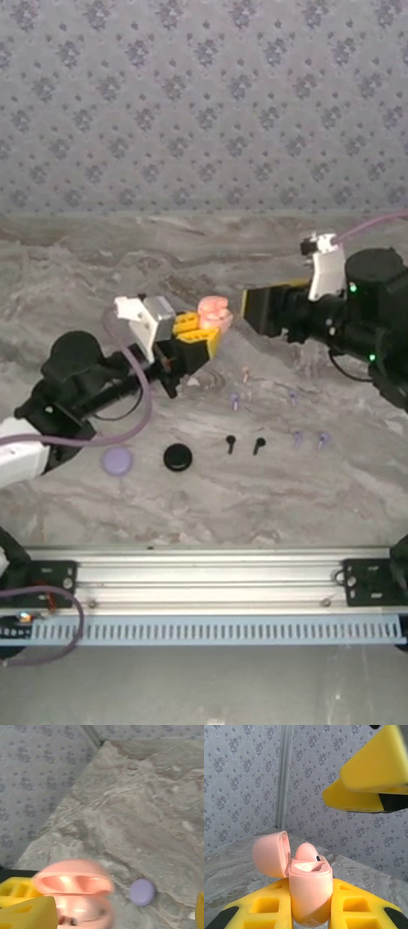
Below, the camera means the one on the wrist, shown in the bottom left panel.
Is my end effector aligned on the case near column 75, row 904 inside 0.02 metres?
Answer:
no
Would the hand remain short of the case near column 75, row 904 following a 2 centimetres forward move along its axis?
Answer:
yes
